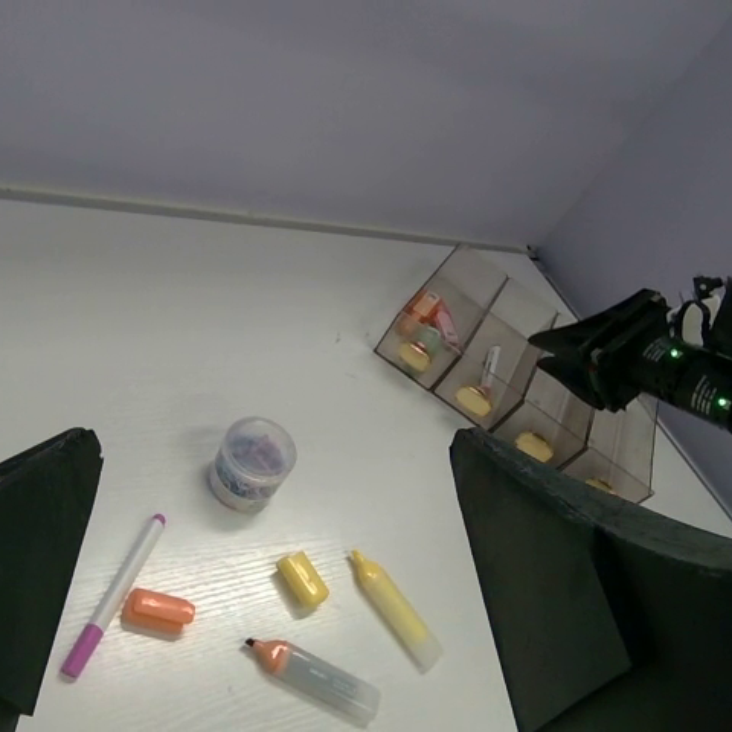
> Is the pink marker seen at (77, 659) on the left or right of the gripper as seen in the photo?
left
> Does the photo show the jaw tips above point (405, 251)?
no
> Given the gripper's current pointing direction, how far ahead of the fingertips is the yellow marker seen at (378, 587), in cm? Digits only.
8.4
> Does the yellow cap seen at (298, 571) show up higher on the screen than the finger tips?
no
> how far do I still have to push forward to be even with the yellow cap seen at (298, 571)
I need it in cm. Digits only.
8.7
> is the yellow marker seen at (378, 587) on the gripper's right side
yes
